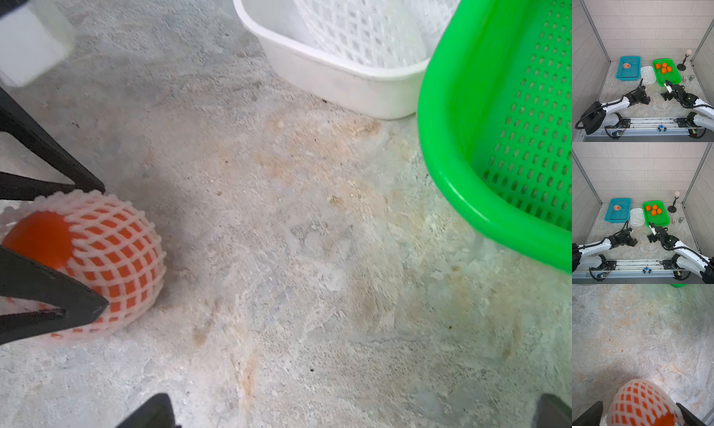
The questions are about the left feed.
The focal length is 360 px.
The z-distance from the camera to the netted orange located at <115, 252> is 23 cm.
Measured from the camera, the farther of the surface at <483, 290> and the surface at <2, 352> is the surface at <2, 352>.
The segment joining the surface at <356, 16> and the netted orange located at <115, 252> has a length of 20 cm.
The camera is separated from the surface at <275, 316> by 25 cm.
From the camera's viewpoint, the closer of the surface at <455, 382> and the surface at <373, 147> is the surface at <455, 382>.
